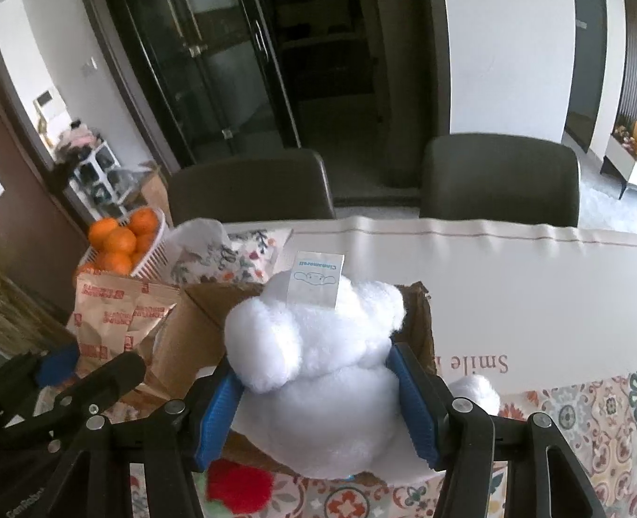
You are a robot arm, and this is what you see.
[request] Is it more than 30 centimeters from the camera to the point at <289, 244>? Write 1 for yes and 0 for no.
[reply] 1
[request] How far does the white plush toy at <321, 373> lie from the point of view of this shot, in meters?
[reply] 0.096 meters, roughly.
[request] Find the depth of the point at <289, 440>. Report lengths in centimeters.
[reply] The point at <289, 440> sits about 8.9 centimeters away.
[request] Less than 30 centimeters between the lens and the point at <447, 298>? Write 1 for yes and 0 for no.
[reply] 0
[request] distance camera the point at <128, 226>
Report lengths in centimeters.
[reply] It's about 52.4 centimeters away.
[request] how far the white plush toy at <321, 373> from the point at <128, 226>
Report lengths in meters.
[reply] They're about 0.604 meters apart.
